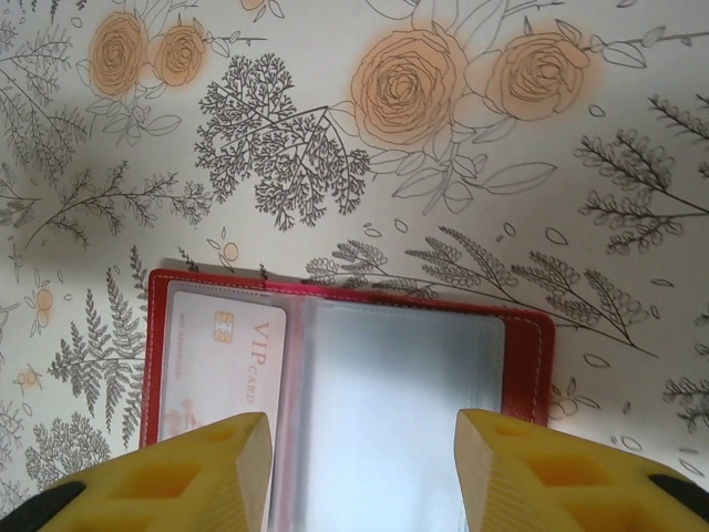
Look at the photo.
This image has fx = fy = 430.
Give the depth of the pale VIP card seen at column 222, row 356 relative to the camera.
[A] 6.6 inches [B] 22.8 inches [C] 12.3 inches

[A]

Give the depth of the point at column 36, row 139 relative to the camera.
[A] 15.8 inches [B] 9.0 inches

[B]

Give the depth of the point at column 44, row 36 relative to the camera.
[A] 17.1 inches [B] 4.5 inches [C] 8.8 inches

[C]

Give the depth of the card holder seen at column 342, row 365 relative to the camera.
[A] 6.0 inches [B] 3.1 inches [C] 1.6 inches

[A]

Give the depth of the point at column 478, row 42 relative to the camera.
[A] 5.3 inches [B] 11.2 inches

[A]

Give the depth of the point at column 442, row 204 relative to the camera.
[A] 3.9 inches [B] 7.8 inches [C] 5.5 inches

[C]

